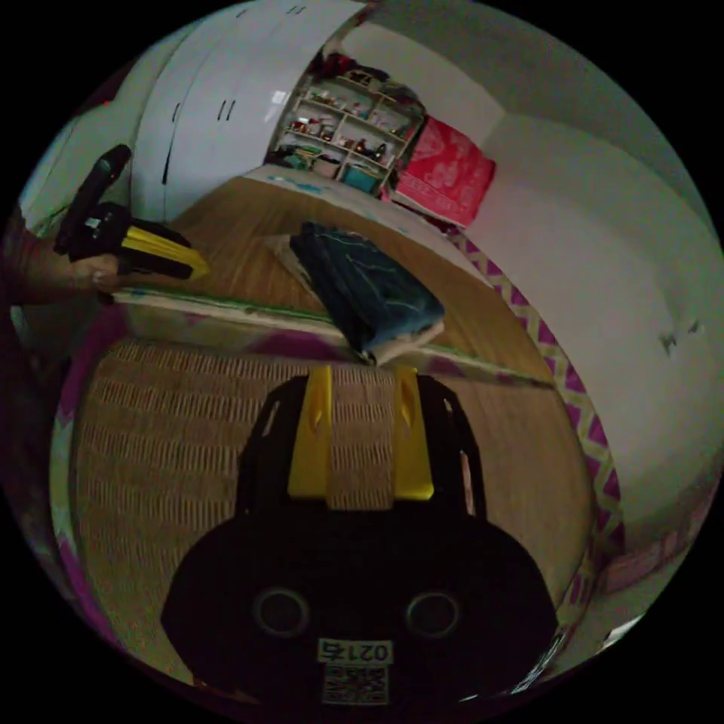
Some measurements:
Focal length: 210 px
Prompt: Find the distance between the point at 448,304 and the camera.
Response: About 92.9 centimetres

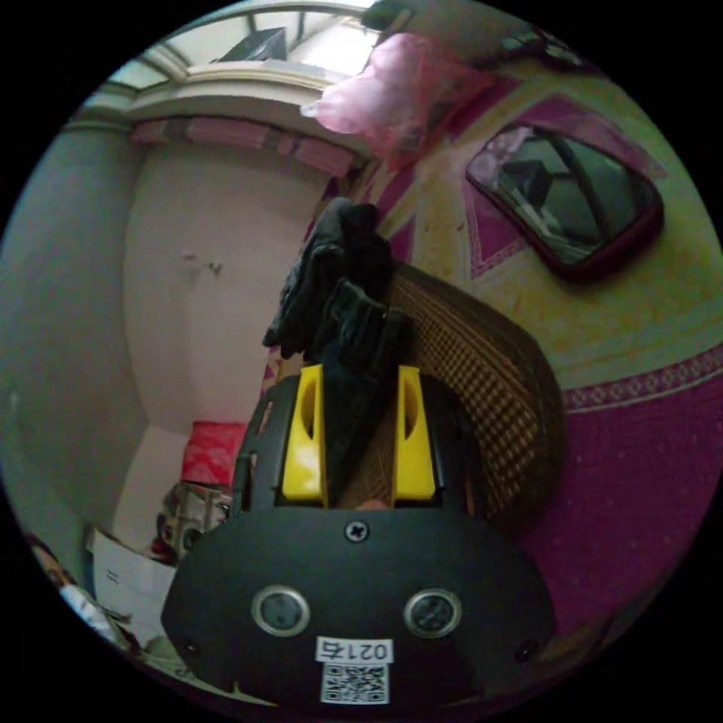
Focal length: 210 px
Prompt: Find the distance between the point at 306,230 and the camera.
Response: About 182.4 centimetres

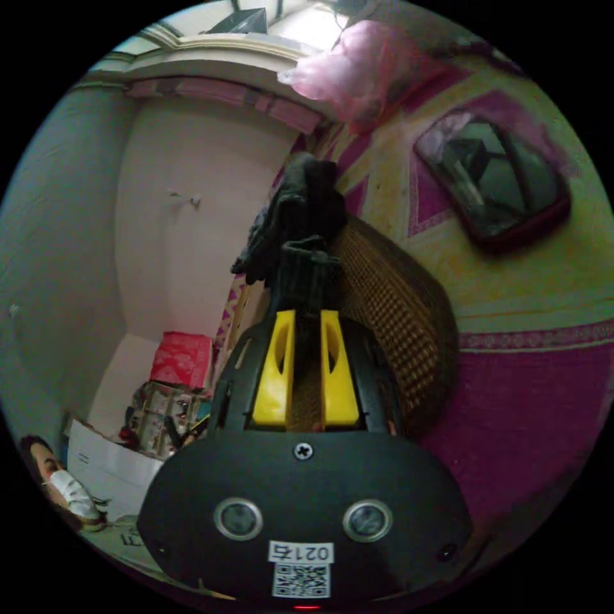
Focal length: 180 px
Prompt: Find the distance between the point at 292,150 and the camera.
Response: About 153.6 centimetres

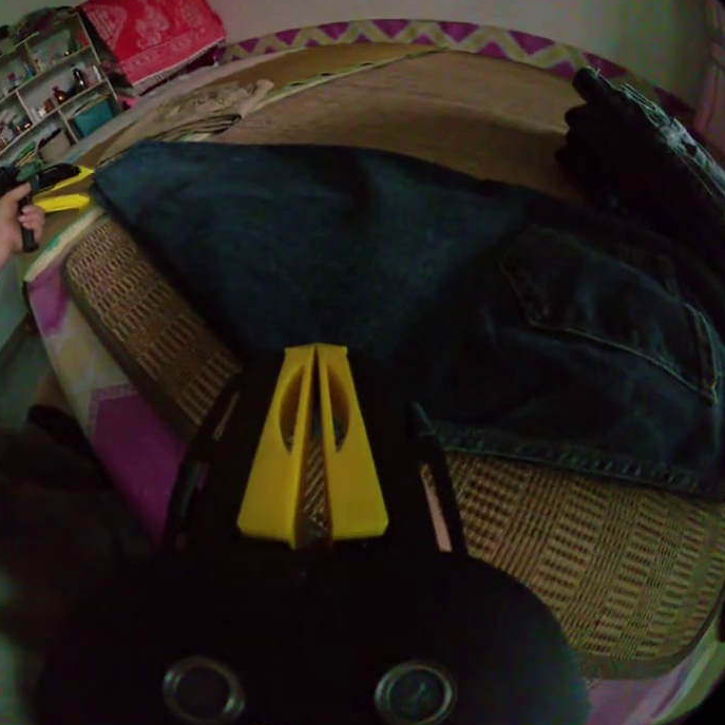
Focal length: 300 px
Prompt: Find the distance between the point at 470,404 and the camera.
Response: About 20.7 centimetres

